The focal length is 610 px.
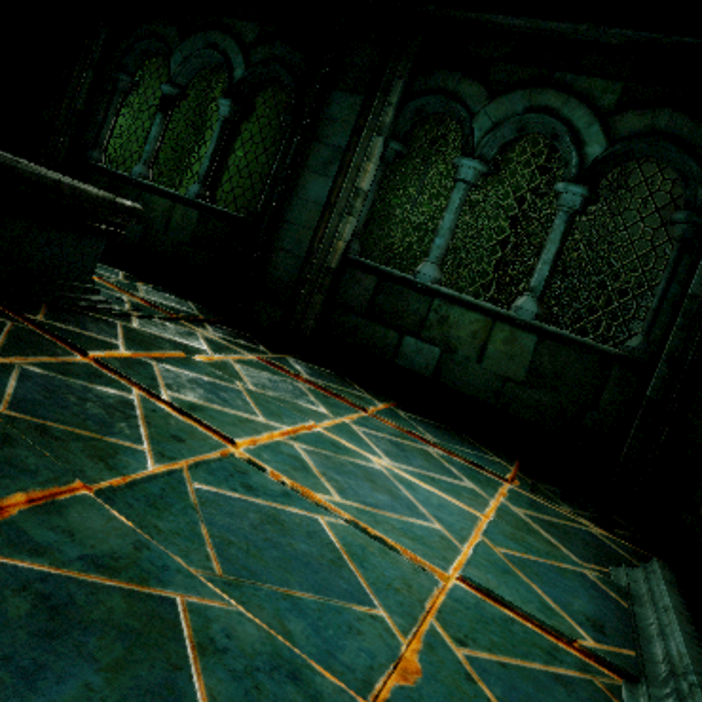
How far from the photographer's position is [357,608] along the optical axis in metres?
2.32

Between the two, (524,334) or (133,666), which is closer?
(133,666)

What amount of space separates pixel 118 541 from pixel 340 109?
16.8ft

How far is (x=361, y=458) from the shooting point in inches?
156

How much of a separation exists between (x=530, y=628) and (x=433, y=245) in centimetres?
395

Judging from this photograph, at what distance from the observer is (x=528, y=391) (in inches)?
230

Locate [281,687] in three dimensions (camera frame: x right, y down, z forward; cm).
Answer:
(-20, 86, 173)

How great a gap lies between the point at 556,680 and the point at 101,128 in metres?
7.67

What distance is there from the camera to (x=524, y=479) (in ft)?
17.7

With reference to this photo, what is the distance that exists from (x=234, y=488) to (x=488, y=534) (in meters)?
1.44

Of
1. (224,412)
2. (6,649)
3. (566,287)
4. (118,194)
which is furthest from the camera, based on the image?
(566,287)

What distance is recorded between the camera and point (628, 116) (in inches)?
215

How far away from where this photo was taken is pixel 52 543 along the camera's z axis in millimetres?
1809

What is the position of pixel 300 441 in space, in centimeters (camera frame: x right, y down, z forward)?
(-33, 52, 379)

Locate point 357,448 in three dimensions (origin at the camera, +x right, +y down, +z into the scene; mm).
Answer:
(5, 602, 4140)

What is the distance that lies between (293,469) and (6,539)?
5.55 ft

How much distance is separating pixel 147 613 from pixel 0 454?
823 millimetres

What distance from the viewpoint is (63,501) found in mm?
2037

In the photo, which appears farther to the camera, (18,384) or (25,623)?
(18,384)

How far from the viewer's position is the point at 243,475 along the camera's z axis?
298 cm

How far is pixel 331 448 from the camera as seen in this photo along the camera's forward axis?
390cm

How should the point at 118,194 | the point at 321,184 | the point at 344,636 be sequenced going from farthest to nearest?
1. the point at 118,194
2. the point at 321,184
3. the point at 344,636

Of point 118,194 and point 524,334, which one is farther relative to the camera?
point 118,194
